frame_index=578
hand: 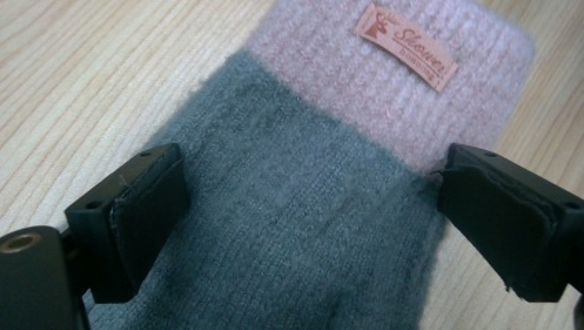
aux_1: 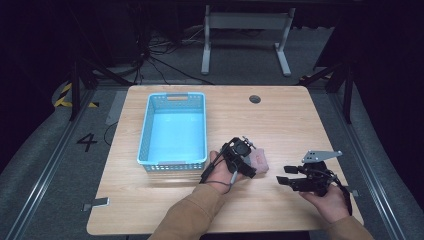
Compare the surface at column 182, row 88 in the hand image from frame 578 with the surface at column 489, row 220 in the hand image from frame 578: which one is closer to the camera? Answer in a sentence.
The surface at column 489, row 220 in the hand image from frame 578 is closest.
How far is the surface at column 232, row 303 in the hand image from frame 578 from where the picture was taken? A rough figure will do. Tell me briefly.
9 cm from the camera.
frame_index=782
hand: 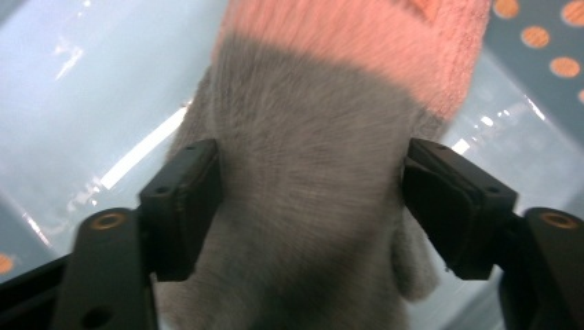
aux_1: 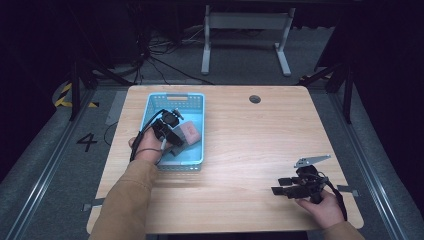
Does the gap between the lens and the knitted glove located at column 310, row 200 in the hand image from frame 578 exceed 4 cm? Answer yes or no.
Yes
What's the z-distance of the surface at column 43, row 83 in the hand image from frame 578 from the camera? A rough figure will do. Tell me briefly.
12 cm from the camera.
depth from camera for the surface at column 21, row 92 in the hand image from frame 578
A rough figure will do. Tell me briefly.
11 cm from the camera.
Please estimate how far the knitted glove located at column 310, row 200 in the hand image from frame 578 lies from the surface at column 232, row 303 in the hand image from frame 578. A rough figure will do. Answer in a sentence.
My estimate is 4 cm.
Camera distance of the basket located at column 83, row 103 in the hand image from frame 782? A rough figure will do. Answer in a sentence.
Its depth is about 13 cm.
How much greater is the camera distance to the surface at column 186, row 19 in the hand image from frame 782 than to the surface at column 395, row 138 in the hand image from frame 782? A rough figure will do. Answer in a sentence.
That's about 4 cm.
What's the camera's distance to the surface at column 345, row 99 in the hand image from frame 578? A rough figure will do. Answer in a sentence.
I'd estimate 10 cm.
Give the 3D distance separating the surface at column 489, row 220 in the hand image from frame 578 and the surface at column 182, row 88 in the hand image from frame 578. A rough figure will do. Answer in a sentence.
They're about 11 cm apart.
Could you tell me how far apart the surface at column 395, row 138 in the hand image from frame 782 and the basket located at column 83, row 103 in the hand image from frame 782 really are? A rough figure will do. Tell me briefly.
Roughly 13 cm in a straight line.
